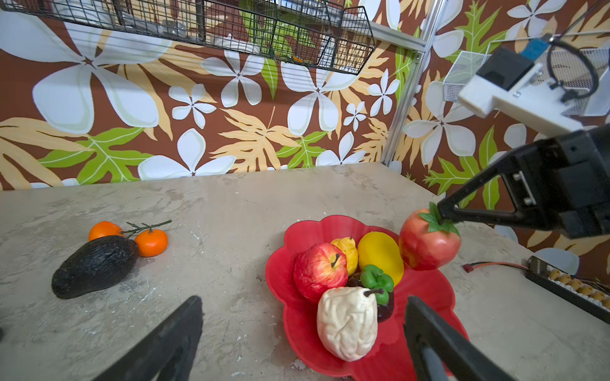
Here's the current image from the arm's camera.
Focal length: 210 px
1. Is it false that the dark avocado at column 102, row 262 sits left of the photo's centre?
no
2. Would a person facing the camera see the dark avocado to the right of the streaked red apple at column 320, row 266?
yes
